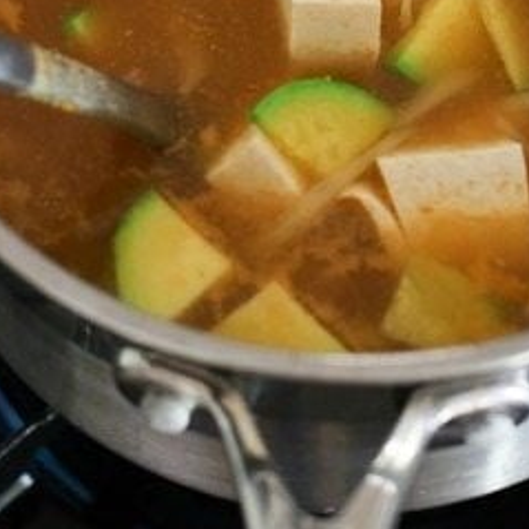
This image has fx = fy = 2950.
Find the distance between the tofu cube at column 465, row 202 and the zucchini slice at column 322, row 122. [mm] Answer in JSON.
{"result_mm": 32}
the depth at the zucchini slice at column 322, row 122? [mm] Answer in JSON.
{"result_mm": 549}
